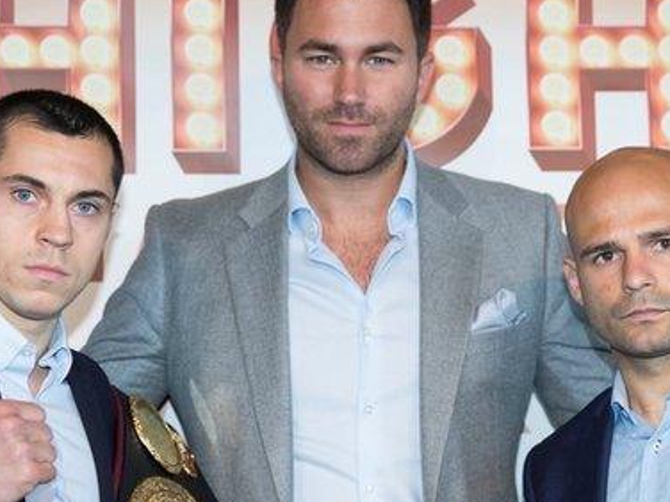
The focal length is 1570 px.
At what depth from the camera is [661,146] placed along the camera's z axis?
4.06 m

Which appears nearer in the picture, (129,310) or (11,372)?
(11,372)

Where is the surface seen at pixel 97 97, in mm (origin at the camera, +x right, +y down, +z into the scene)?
(-613, -397, 4050)

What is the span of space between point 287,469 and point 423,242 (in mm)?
616

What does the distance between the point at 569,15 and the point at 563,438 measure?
4.42 ft

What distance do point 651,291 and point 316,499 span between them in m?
0.92

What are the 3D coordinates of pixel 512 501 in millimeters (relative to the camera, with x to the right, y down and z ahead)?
(403, 570, 3558)

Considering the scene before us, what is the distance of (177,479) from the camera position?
3066 mm

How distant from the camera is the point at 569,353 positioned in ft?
11.9

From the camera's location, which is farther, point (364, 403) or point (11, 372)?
point (364, 403)

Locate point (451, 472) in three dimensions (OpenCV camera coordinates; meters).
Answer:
(0.26, 0.48, 3.42)

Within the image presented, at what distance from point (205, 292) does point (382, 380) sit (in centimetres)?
47

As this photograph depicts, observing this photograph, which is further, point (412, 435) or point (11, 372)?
point (412, 435)

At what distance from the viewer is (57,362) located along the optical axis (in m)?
2.89

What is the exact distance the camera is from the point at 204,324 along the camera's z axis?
358cm

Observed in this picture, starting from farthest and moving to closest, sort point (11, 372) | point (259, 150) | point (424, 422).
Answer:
point (259, 150) > point (424, 422) > point (11, 372)

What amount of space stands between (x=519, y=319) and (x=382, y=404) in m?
0.38

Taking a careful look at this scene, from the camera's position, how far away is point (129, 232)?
4.04 meters

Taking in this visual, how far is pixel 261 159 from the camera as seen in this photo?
13.4 ft

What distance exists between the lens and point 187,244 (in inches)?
145

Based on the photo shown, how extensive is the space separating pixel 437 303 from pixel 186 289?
587 millimetres

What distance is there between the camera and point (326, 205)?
365 cm

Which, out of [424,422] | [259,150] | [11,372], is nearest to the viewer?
[11,372]
